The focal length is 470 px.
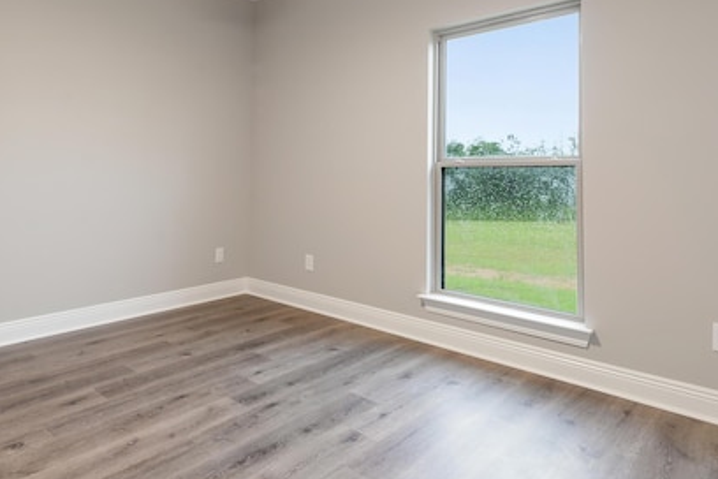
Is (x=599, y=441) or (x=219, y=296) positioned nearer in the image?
(x=599, y=441)

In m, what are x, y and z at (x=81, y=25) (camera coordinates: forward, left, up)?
(2.92, 1.94, 1.50)

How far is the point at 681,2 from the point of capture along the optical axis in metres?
2.44

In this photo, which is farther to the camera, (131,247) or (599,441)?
(131,247)

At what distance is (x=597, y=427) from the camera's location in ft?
7.69

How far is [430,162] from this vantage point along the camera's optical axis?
327cm

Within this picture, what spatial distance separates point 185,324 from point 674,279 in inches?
113

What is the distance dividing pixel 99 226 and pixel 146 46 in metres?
1.43

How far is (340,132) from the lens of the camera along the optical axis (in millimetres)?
3657

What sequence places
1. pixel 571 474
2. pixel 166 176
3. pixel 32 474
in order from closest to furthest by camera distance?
1. pixel 32 474
2. pixel 571 474
3. pixel 166 176

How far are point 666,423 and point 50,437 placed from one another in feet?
8.82

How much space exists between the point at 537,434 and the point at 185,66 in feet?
11.2

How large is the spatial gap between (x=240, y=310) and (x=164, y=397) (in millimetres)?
1538

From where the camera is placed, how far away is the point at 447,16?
3.08m

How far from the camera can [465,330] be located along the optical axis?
315cm

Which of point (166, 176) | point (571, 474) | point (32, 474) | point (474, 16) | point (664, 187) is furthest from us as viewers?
point (166, 176)

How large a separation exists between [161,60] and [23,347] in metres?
2.30

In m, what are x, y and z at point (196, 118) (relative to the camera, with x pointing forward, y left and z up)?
(3.74, 1.39, 1.02)

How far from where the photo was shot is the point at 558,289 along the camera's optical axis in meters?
2.96

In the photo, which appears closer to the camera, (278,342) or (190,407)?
(190,407)

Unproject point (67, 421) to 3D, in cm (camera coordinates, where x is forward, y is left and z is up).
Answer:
(193, 129, -81)

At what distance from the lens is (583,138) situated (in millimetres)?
2737

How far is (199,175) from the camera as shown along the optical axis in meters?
3.82
